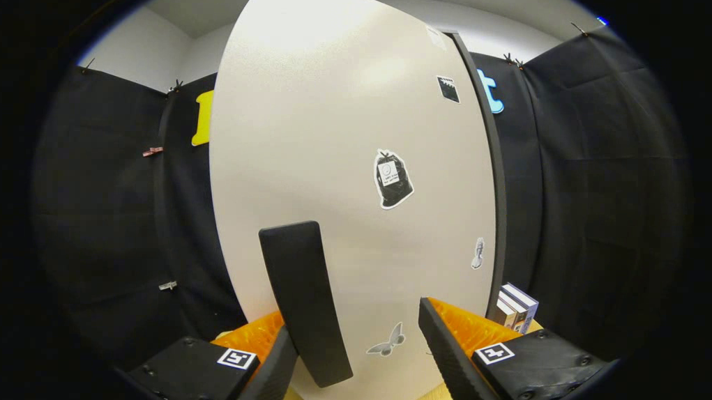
How far does the camera sit from the spot at pixel (493, 102) in centimeters? -> 78.9
Quick one: depth of the spot at pixel (530, 80) in centimeters? -> 72.0
I want to know how far the spot at pixel (517, 235) is from the camera. (in centimeters) -> 82.3
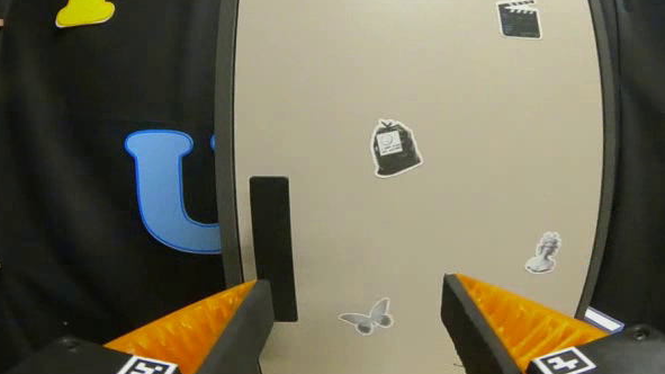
How far does the camera sit from the cabinet located at (237, 45) in centimeters? -> 27.0
Quick one: depth of the handle located at (272, 247) in centimeters? -> 29.3
I want to know how far the spot at pixel (322, 217) is from the camera. (in centimeters) -> 29.0
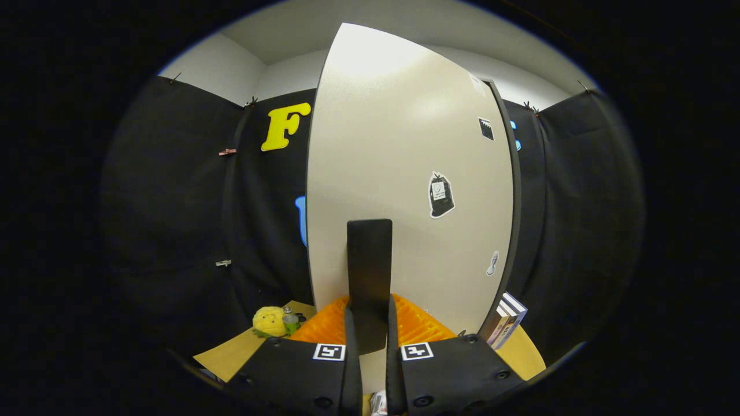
How far does the camera sit from the yellow plush toy located at (269, 320) in centimeters? -> 52.4
Quick one: depth of the spot at pixel (495, 95) in centimeters? -> 24.4
I want to know how far the spot at pixel (523, 204) is from the camera. (in centimeters) -> 76.4
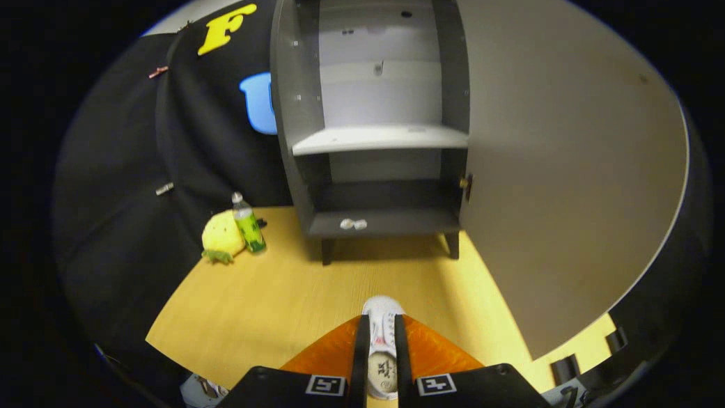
How far does the camera sit from the pale shelf located at (379, 138) in centimeters? -> 41.5
Quick one: depth of the shoe cabinet located at (379, 108) in centimeters? -> 60.9
I want to know how far the yellow plush toy located at (222, 234) is from the camera. (in centimeters) -> 58.2
